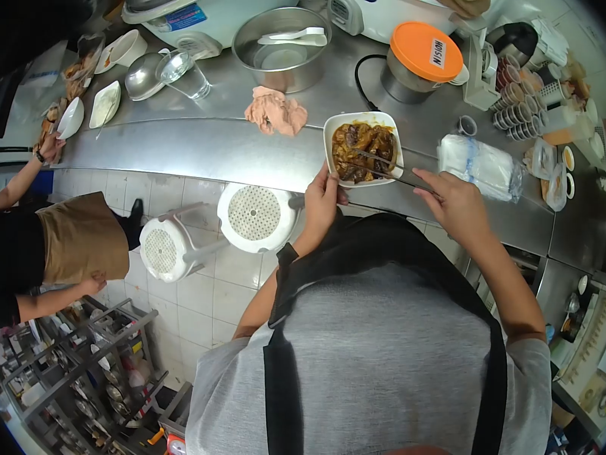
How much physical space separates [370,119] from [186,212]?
1.263m

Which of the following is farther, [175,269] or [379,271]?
[175,269]

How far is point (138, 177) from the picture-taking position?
1.303 metres

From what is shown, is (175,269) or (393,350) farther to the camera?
(175,269)

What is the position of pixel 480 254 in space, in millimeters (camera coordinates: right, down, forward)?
(241, 35, 248)

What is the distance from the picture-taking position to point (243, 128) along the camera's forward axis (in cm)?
47.7

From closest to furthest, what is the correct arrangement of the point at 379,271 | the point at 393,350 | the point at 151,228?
1. the point at 393,350
2. the point at 379,271
3. the point at 151,228

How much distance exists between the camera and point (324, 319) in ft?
0.630

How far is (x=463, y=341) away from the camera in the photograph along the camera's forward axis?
0.150 m

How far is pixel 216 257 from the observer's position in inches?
56.36

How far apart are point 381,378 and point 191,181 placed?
144.0 cm

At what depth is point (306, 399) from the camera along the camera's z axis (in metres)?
0.146

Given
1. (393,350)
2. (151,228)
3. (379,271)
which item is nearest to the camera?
(393,350)

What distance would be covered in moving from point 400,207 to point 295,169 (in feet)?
0.768

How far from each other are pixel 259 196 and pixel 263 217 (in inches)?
3.32

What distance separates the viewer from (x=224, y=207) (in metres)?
0.894

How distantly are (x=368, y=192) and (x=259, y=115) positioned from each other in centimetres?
28.7

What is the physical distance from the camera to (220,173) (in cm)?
50.6

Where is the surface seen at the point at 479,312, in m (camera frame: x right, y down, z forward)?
(0.175, 0.082, 0.170)

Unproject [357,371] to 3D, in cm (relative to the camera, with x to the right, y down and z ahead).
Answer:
(4.3, 11.6, 15.9)

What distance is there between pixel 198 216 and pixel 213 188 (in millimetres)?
202

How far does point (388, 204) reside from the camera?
466mm
